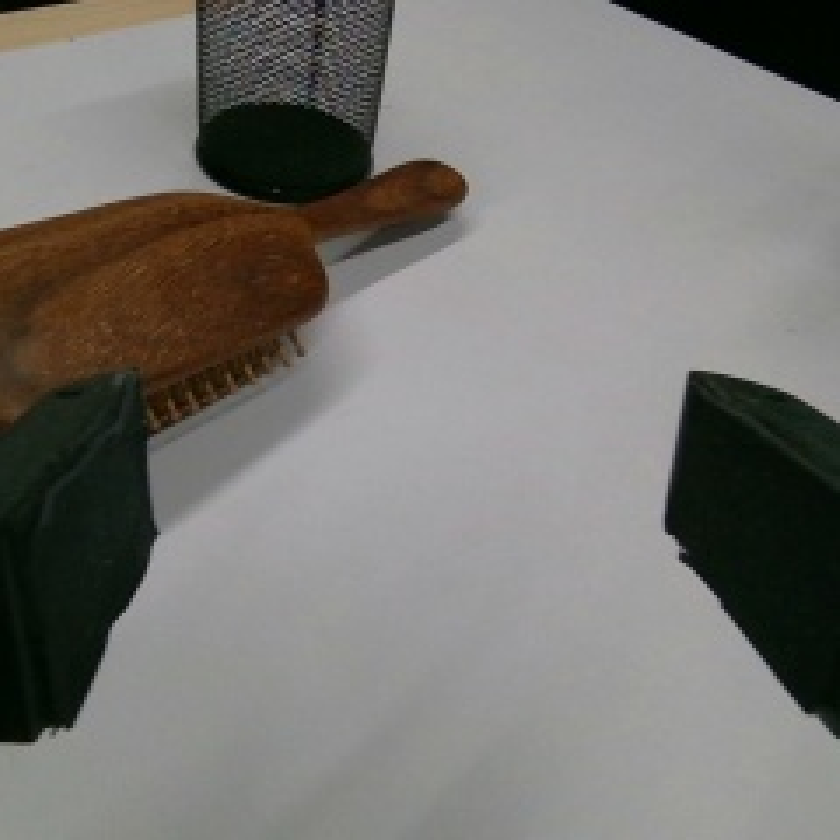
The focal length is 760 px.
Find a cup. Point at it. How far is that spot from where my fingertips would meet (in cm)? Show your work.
Where the fingertips would meet: at (428, 471), depth ≈ 11.4 cm
Cup: at (295, 54), depth ≈ 28.7 cm
Ahead = object depth − fingertip depth = 28.7 − 11.4 = 17.3 cm
Right of the fingertips ≈ -3.6 cm
Down from the fingertips ≈ -14.6 cm
Straight-line distance = √(ahead² + right² + down²) = √(17.3² + (-3.6)² + (-14.6)²) = 22.9 cm
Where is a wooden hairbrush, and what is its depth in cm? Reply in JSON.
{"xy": [166, 285], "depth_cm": 21.7}
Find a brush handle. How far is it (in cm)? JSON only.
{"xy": [418, 190], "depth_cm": 31.0}
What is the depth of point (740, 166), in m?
0.422
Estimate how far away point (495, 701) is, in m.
0.193
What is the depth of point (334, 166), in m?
0.331
